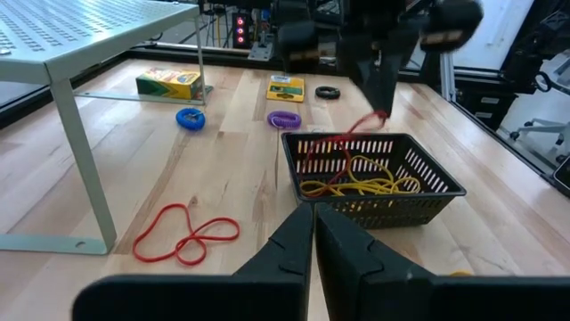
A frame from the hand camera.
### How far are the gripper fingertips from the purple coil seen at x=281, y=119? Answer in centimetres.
About 36.5 centimetres straight-line.

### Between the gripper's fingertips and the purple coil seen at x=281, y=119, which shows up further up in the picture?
The purple coil seen at x=281, y=119 is further up in the picture.

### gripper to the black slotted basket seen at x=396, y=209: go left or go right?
Right, no doubt.

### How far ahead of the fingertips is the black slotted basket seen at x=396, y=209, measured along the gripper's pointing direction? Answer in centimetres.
13.8 centimetres in the pointing direction.

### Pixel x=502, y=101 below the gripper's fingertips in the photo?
No.

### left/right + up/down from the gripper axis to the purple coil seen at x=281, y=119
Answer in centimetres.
Shift 2.1 centimetres left and 3.7 centimetres down.

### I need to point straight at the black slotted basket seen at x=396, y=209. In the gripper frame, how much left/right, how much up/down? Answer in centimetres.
Move 9.0 centimetres right and 7.5 centimetres down.

